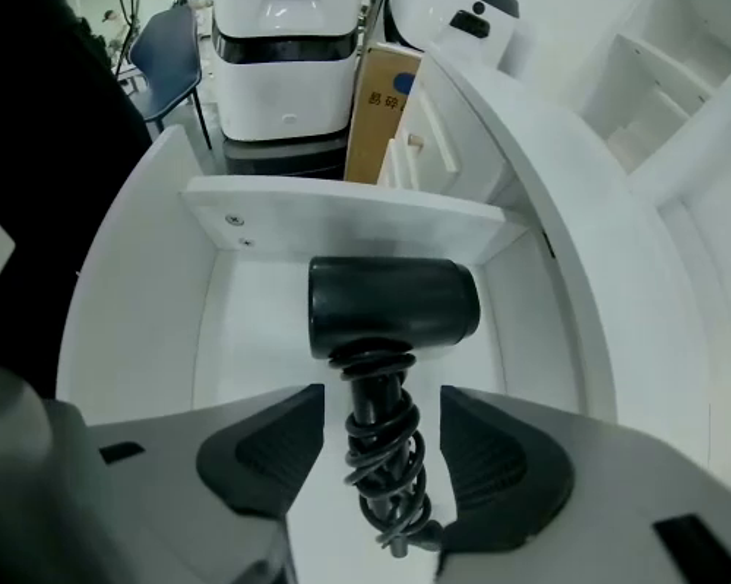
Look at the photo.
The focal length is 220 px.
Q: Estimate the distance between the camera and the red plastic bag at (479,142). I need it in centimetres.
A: Not in frame.
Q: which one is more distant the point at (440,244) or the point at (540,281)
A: point at (440,244)
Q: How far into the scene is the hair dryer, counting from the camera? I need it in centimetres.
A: 11.7
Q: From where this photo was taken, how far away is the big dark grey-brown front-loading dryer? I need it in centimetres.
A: No big dark grey-brown front-loading dryer in this image.
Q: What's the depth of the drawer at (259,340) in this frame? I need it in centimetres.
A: 17.1
